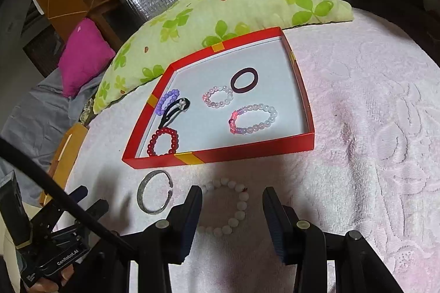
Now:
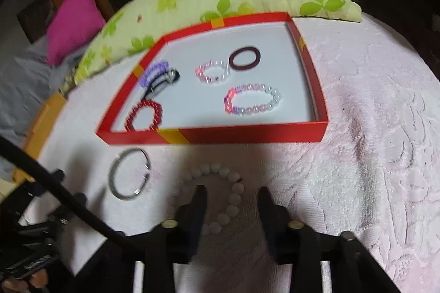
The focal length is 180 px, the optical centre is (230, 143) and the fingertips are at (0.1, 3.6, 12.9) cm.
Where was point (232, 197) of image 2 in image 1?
[239, 204]
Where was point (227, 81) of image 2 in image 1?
[230, 104]
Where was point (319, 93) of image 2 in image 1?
[308, 106]
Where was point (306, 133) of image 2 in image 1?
[299, 144]
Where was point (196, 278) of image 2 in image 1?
[214, 274]
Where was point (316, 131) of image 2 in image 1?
[307, 141]
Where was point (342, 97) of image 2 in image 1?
[335, 104]
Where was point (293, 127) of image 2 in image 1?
[288, 140]
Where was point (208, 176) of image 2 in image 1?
[219, 188]
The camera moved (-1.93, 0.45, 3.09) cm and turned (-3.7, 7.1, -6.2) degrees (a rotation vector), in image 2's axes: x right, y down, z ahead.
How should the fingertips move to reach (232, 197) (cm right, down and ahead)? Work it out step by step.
Match in image 1: (239, 204)
Lens distortion: small
Without the rotation = (239, 204) rotated by (3.7, -7.1, 6.2) degrees = (211, 191)
Shift in x = 211 − 232 = -21 px
Pixels from centre = 211 − 230 = -19 px
Depth = (focal length × move right − pixels from centre × move ahead) ÷ shift = (180 × (-1.93) − (-19) × 3.09) ÷ (-21) = (-347.4 − (-58.71)) ÷ (-21) = -288.69 ÷ (-21) = 13.7 cm
Right of the camera = (x − centre x) × depth ÷ focal length = (232 − 230) × 13.7 ÷ 180 = 0.2 cm
Down from the camera = (y − centre y) × depth ÷ focal length = (197 − 143) × 13.7 ÷ 180 = 4.1 cm
Offset = (right, down, depth) − fingertips = (0.2, 4.1, 13.7) − (0.1, 3.6, 12.9) = (0.1, 0.5, 0.8) cm
Would closing now pinch that exact spot? maybe
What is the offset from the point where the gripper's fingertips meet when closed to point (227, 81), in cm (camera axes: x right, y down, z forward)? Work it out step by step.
Match in image 1: (230, 104)
Lens distortion: too large to triangulate
Depth ≈ 21.3 cm
Right of the camera ≈ -0.4 cm
Down from the camera ≈ -7.6 cm
Offset = (right, down, depth) − fingertips = (-0.4, -7.6, 21.3) − (0.1, 3.6, 12.9) = (-0.5, -11.2, 8.4) cm
Would closing now pinch that exact spot? no
